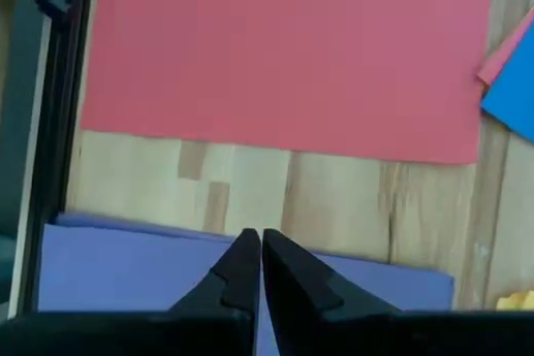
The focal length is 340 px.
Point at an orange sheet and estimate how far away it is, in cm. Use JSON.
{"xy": [332, 76], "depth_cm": 25.4}
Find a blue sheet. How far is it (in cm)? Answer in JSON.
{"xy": [523, 98], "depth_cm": 23.1}
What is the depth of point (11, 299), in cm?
28.8
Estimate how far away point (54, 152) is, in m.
0.282
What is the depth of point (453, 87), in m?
0.240
